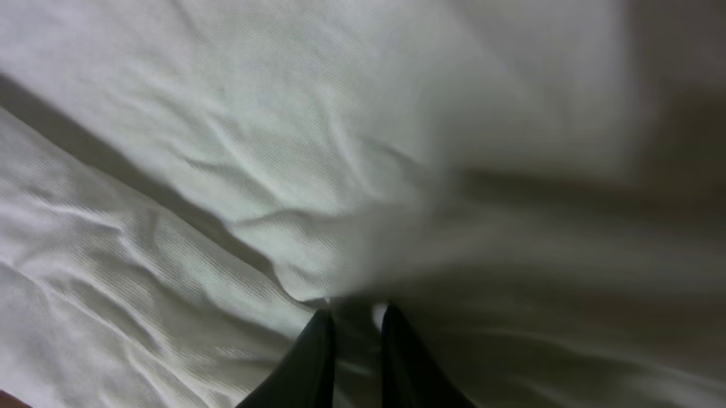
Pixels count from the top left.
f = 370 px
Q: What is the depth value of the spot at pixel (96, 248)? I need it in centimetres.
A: Roughly 10.9 cm from the viewpoint.
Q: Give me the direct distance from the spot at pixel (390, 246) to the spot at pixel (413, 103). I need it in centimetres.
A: Approximately 3.3 cm.
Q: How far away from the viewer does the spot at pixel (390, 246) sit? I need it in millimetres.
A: About 88 mm from the camera.
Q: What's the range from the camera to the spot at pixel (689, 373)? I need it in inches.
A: 3.1 in.
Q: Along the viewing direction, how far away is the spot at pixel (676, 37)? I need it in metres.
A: Looks like 0.069 m.
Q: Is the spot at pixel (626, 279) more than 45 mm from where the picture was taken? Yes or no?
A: Yes.
